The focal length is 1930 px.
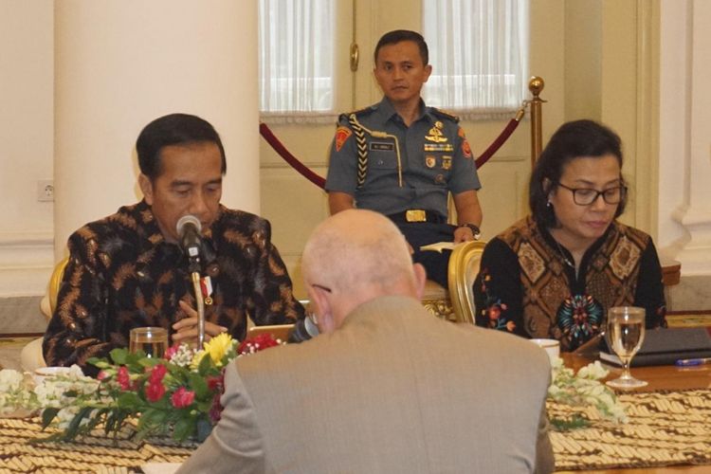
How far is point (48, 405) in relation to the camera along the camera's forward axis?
11.1 ft

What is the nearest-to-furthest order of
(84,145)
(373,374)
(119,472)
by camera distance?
(373,374) < (119,472) < (84,145)

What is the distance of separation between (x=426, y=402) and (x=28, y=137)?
7.95 meters

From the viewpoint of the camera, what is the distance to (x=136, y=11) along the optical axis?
19.1 feet

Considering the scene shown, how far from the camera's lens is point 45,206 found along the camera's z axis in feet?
33.1

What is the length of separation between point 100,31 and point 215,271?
122cm

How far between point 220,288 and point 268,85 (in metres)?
6.40

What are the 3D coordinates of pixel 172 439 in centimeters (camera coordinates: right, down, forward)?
(-32, 35, 333)

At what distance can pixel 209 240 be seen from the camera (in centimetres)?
499

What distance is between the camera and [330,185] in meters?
8.65

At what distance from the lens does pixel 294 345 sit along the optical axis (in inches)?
96.9

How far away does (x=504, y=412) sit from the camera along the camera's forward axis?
2.45 meters

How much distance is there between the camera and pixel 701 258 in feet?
34.8

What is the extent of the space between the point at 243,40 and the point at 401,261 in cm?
358

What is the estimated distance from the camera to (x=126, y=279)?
4.79m

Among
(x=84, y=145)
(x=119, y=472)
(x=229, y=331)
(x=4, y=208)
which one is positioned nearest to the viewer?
(x=119, y=472)

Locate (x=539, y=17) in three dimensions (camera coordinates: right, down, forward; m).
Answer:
(1.12, -1.34, 11.73)

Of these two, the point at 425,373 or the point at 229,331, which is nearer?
the point at 425,373

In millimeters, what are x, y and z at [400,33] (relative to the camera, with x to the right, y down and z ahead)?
(204, -923, 8741)

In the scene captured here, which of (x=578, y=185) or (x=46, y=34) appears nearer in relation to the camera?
(x=578, y=185)

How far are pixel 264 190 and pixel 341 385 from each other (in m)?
9.08

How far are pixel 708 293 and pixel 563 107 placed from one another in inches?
71.8

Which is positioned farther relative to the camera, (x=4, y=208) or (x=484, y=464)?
(x=4, y=208)
